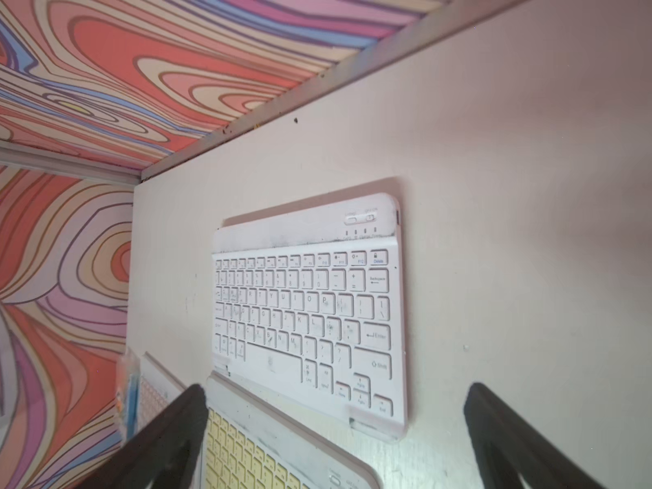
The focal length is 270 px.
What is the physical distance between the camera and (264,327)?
267mm

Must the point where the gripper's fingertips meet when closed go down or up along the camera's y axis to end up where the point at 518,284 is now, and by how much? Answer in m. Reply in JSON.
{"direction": "up", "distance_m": 0.031}

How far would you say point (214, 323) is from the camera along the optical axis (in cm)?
34.0

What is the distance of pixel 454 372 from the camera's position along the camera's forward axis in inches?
6.25

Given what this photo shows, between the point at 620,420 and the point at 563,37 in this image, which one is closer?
the point at 620,420

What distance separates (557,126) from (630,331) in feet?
0.31

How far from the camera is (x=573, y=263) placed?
0.13 metres

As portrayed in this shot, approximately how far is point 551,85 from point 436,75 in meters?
0.07

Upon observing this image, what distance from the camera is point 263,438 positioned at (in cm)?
27.2

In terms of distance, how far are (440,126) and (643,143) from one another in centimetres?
9.2

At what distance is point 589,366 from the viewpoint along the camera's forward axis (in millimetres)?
121

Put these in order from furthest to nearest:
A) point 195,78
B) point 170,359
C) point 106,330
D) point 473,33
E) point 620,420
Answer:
point 106,330, point 170,359, point 195,78, point 473,33, point 620,420

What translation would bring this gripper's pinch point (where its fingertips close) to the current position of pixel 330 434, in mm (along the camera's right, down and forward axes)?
(0, 90, 122)

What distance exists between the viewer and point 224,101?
34.0 centimetres

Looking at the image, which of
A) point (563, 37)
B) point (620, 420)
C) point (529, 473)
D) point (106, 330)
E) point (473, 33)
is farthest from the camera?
point (106, 330)

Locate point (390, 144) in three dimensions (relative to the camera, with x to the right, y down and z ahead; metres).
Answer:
(0.047, -0.067, 0.195)

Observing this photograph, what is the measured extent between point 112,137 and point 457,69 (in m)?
0.55

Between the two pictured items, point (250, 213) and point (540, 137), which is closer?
point (540, 137)

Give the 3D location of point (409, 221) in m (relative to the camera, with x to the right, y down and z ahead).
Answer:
(0.056, -0.014, 0.181)

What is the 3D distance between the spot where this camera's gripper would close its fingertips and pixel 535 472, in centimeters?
5.6

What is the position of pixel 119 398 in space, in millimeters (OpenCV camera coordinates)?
(-407, 284, 555)

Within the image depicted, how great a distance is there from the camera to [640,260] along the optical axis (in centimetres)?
11.2

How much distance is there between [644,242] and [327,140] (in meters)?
0.20

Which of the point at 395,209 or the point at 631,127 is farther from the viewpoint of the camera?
the point at 395,209

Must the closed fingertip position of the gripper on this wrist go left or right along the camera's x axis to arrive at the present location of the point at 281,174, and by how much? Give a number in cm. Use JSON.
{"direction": "left", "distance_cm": 4.8}

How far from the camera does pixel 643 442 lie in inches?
4.27

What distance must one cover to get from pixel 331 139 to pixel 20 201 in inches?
26.15
